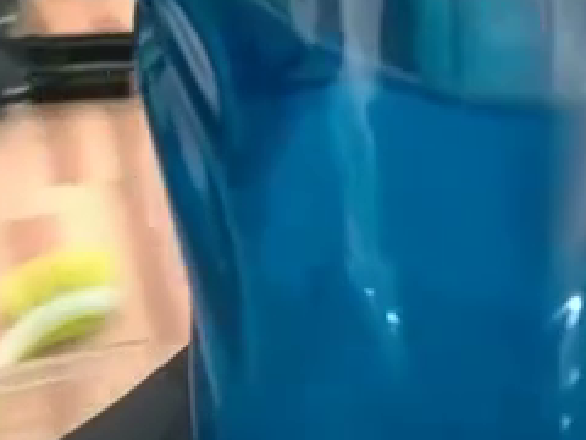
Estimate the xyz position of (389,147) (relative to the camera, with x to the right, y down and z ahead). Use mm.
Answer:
(8, -6, 64)

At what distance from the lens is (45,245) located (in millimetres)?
525

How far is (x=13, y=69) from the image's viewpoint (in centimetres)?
61.9

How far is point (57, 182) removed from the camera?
57.2 cm

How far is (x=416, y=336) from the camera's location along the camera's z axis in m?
0.062

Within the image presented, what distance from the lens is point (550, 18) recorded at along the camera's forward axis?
6.5 cm

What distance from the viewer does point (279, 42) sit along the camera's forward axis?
0.066m

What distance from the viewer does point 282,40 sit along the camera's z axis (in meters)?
0.066

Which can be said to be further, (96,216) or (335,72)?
(96,216)

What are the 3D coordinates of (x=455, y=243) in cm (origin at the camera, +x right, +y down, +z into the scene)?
(1.3, 0.2, 6.3)

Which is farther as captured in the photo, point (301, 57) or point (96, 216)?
point (96, 216)

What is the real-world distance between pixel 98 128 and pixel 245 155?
1.903 feet

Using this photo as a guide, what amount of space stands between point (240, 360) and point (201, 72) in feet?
0.081

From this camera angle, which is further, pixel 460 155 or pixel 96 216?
pixel 96 216

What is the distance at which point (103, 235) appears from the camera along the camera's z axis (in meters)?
0.540

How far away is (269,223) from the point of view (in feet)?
0.212

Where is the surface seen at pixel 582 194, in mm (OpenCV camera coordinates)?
(24, -2, 64)

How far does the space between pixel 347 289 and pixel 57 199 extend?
1.721 ft

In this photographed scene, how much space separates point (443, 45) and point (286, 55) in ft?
0.043

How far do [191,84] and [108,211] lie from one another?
1.646 ft
